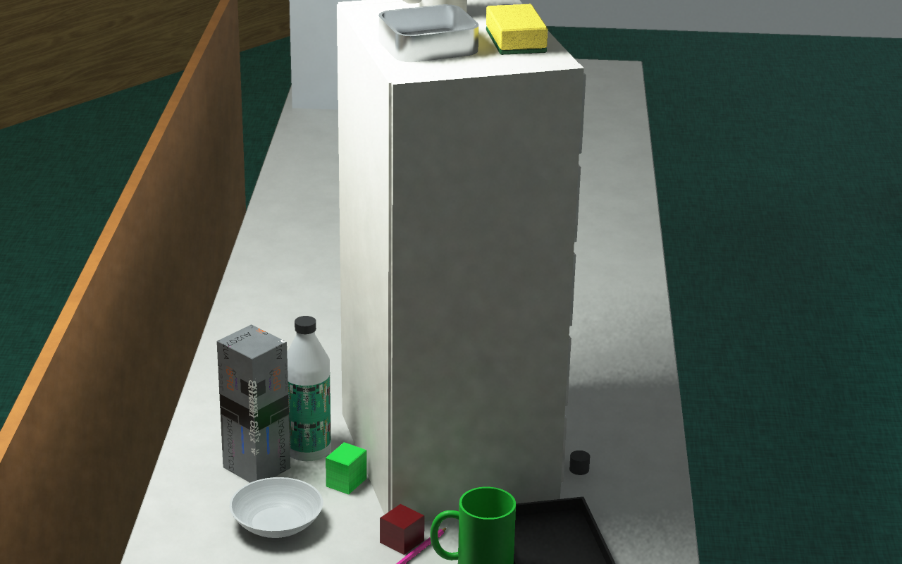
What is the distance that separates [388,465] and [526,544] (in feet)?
0.696

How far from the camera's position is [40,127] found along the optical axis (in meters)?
5.973

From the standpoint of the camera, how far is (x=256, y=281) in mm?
3061

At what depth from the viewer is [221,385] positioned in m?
2.490

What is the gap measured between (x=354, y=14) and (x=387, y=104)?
0.242m

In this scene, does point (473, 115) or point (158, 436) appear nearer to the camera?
point (473, 115)

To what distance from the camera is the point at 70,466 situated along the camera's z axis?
267.2 cm

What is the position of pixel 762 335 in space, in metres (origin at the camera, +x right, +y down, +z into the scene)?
(0.836, 0.144, 4.810)

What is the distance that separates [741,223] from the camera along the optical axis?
5.418m

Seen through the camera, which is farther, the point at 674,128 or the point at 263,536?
the point at 674,128

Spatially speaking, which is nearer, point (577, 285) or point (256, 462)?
point (256, 462)

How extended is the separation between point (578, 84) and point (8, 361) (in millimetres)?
2780

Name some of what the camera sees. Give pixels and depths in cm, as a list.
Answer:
- cube [402, 529]: 236.5 cm
- box [254, 404]: 245.3 cm

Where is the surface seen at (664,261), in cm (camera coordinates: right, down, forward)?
(37.4, -3.5, 315.3)

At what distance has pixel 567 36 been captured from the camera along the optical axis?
269.38 inches

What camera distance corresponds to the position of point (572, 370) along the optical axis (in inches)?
110.87

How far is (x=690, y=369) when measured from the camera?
464.9cm

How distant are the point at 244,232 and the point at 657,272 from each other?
742mm
